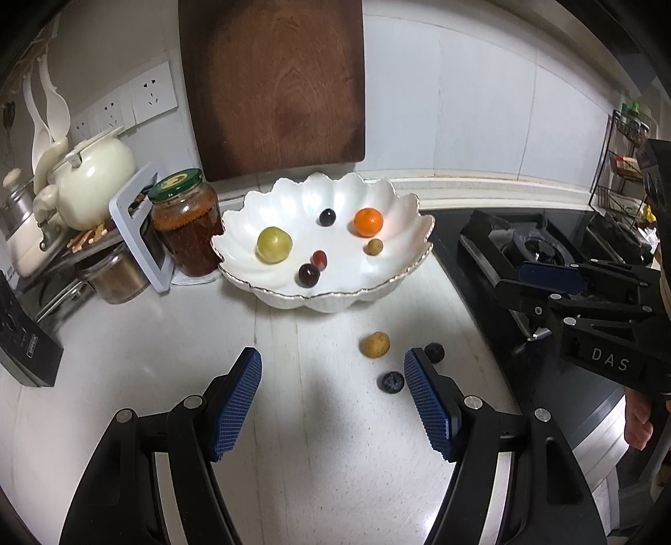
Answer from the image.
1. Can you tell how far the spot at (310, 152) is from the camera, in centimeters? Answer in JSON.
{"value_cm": 37.0}
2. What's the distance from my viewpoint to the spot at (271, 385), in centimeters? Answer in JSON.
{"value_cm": 24.0}
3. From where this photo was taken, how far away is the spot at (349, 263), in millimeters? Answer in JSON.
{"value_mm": 349}
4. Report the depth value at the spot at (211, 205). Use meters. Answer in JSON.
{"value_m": 0.310}
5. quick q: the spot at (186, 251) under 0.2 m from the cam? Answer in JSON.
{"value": false}
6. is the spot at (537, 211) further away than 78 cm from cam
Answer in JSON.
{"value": false}
